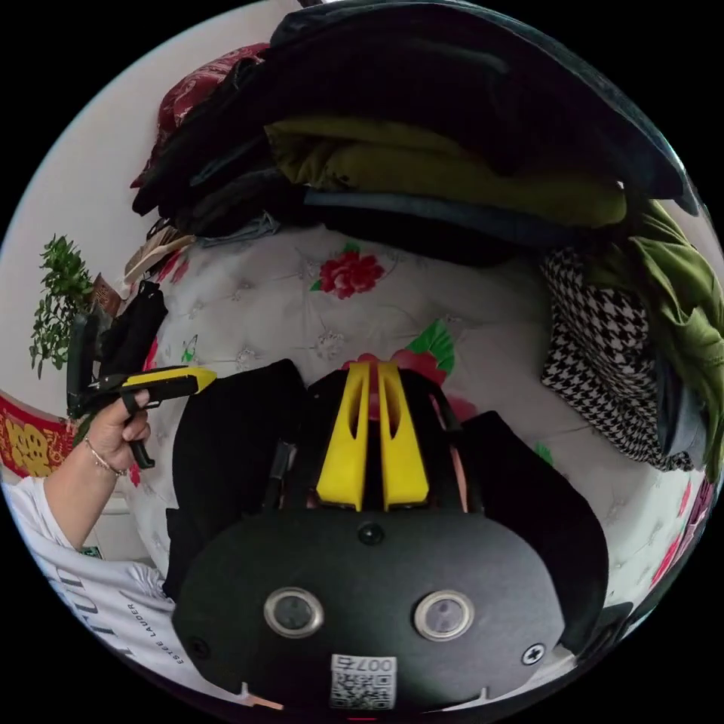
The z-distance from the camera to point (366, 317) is 18.7 cm.
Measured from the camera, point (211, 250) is 31.0 cm away.
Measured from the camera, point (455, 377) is 15.4 cm away.
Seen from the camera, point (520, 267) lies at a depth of 16.6 cm.
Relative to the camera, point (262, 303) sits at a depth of 22.4 cm.
